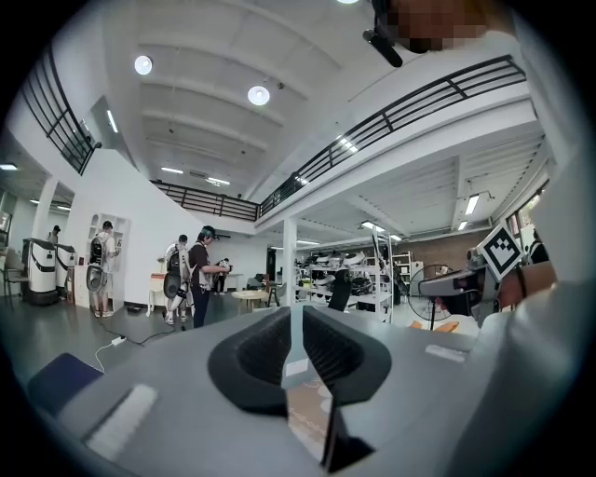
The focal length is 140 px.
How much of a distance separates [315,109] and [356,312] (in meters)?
5.704

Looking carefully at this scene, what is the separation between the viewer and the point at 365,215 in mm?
3770

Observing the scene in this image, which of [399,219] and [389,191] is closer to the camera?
[389,191]

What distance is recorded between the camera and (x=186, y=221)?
9.008 ft

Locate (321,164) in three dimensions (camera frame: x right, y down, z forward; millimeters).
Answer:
(592, -1802, 3219)

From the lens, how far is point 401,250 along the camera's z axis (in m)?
5.686

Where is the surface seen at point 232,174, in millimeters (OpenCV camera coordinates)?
(-3573, -3414, 6890)

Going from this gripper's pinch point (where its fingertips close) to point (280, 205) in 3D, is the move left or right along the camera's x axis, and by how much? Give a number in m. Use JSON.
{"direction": "left", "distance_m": 0.453}

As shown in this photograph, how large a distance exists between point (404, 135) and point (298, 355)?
2.305 m

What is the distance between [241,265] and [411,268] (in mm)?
7323

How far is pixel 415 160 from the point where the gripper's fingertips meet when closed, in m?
2.066

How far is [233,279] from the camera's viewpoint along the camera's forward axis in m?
5.282

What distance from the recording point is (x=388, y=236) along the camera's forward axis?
2.041m

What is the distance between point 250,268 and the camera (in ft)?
19.125

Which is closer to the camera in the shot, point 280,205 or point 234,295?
point 234,295

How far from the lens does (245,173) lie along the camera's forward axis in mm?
6958

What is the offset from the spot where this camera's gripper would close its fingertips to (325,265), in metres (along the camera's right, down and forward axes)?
(0.491, 0.470, 2.365)

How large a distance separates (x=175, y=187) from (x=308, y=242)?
19.015 feet

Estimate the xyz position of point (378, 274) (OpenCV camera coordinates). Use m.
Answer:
(1.013, 0.469, 1.590)

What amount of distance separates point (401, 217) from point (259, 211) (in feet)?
17.143

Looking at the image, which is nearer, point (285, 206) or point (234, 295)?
point (234, 295)

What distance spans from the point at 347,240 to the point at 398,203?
6.790ft

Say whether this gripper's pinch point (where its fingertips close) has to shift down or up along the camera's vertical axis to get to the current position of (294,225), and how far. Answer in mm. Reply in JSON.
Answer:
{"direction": "up", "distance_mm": 329}

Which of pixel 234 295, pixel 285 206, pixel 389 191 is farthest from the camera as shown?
pixel 285 206

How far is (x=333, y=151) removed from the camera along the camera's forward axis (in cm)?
260.2

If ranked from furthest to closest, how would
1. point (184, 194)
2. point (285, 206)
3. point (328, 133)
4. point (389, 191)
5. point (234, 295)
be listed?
point (328, 133)
point (184, 194)
point (285, 206)
point (389, 191)
point (234, 295)

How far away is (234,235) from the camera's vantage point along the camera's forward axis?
219.11 inches
